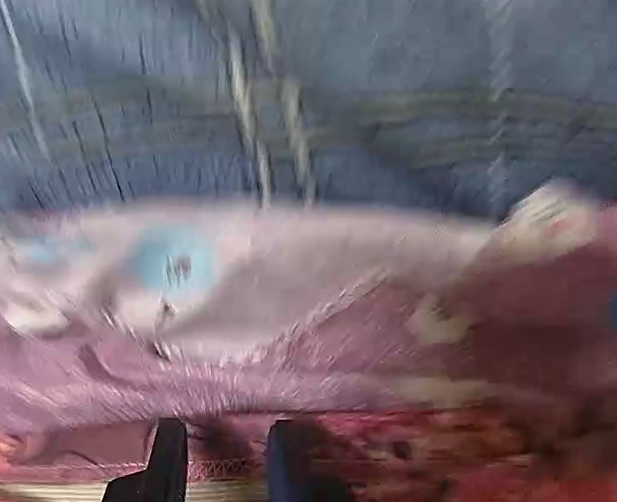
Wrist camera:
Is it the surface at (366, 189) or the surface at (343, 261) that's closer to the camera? The surface at (343, 261).
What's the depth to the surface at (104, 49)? 5.4 inches.
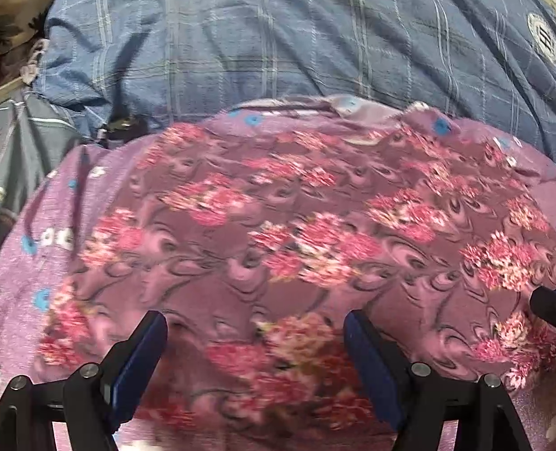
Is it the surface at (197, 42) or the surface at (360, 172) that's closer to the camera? The surface at (360, 172).
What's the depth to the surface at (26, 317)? 5.2 inches.
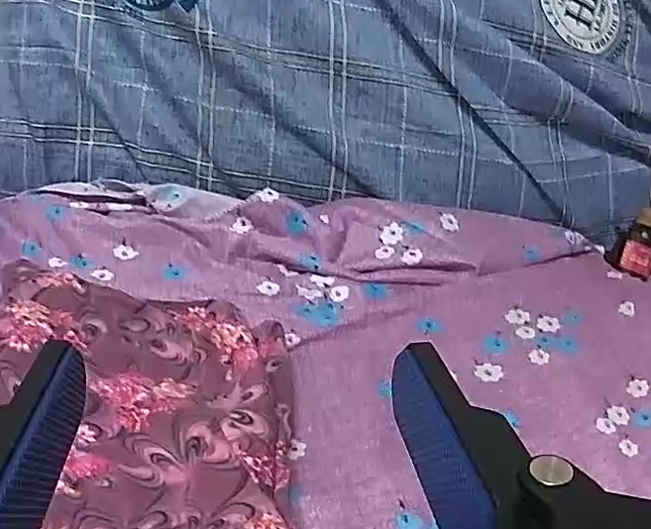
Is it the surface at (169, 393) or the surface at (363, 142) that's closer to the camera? The surface at (169, 393).
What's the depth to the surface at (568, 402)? 19.4 inches.
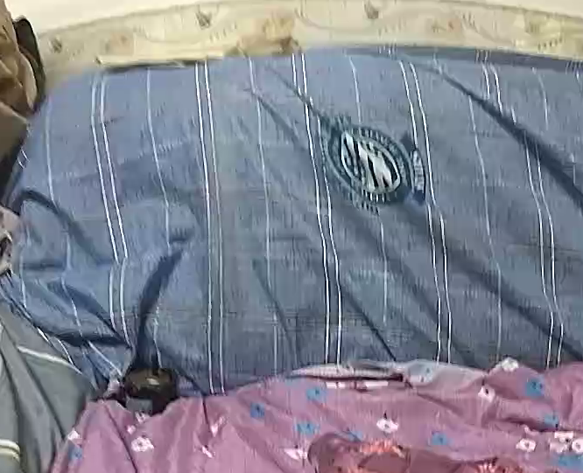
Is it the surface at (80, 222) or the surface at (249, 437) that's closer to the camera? The surface at (249, 437).
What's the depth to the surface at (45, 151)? 28.5 inches.
